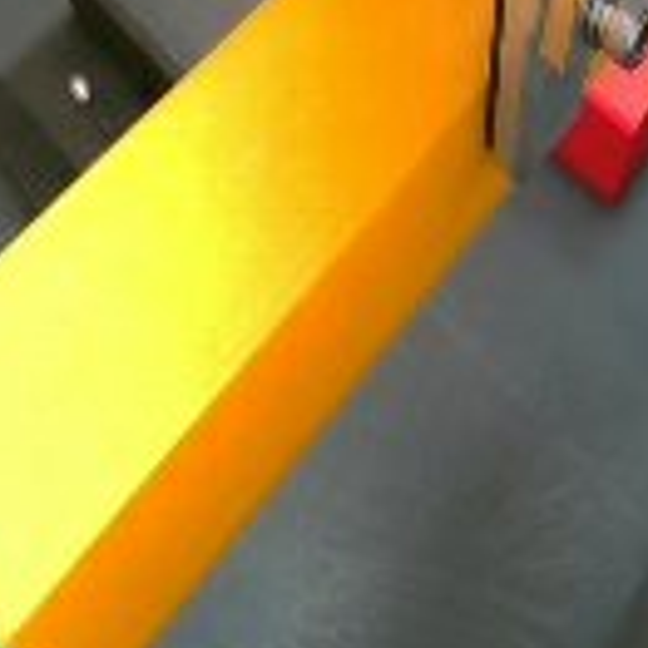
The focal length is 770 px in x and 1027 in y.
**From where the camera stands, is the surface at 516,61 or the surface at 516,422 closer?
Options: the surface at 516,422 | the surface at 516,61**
the surface at 516,61

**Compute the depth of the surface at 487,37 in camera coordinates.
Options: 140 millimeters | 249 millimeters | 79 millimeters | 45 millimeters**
140 millimeters

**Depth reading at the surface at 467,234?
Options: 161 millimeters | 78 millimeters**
161 millimeters

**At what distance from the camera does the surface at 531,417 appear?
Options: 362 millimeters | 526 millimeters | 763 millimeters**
362 millimeters

